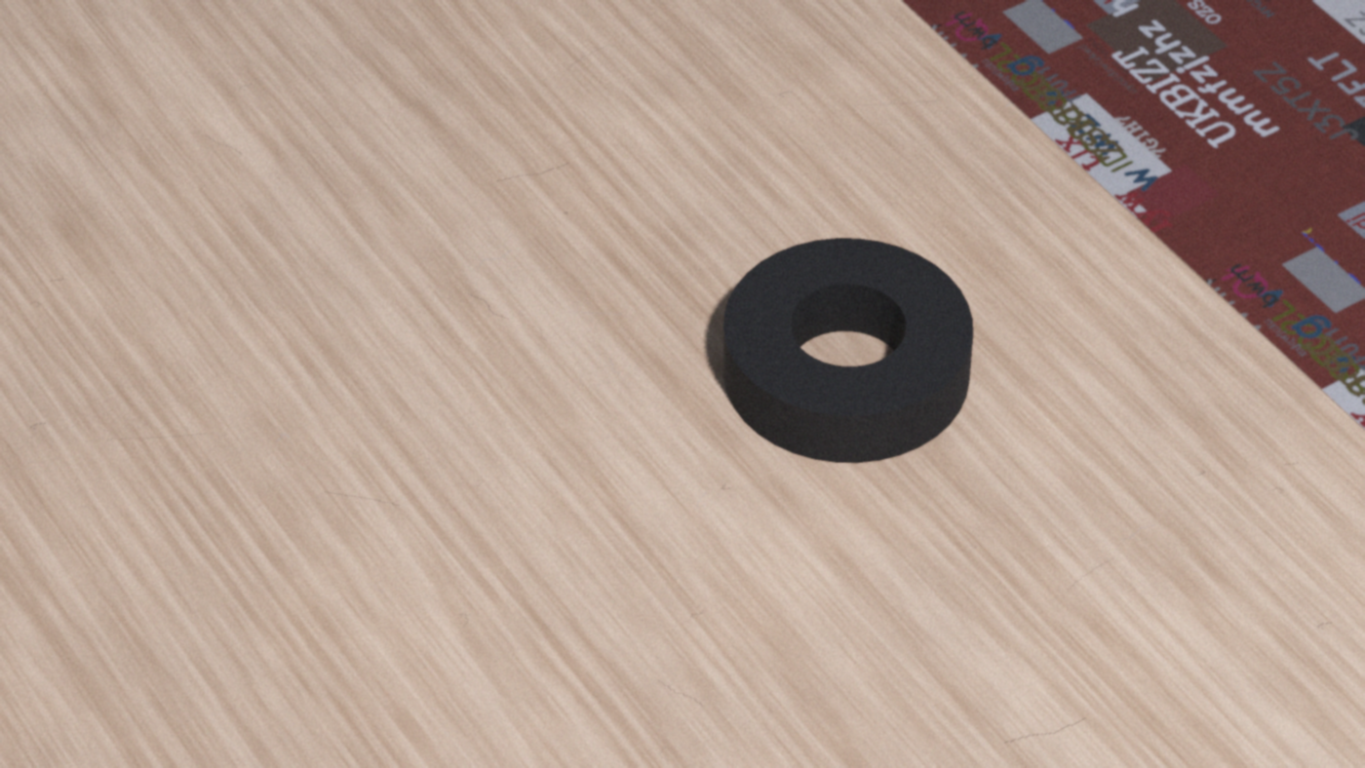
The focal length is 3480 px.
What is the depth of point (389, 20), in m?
1.08
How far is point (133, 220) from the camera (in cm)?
101.8
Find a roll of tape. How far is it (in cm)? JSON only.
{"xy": [841, 396], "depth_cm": 94.2}
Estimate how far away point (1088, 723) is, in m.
0.89
